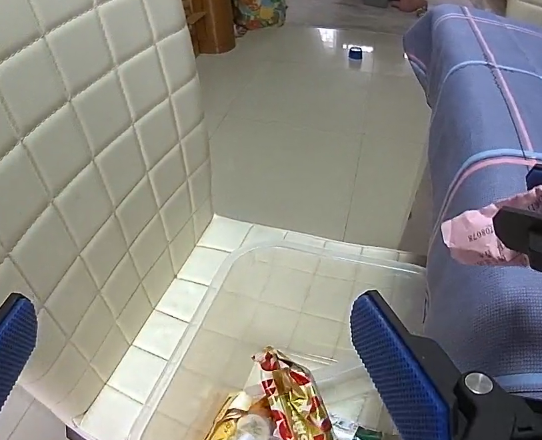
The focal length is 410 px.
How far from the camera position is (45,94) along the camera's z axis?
278 millimetres

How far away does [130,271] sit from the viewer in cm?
44.8

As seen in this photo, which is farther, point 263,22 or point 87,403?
point 263,22

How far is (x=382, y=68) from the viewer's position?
2.043 m

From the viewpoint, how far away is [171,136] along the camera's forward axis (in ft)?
1.498

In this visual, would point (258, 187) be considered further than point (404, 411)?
Yes

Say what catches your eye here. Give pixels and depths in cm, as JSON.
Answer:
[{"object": "crumpled pink paper", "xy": [478, 237], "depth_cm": 14.7}]

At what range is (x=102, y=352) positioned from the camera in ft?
1.389

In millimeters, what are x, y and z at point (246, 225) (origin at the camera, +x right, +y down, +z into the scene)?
(-38, 9, 644)

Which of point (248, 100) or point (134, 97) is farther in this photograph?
point (248, 100)

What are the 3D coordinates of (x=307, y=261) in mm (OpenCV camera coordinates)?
(36, 41, 407)

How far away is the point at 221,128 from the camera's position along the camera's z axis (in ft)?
5.384

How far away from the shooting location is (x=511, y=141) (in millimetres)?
272

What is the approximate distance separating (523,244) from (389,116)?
5.594 ft

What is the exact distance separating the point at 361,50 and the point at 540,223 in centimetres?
232.1

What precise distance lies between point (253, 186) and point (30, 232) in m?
1.129

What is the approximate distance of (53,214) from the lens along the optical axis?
1.015 ft

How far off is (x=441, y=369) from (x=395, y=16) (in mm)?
3119
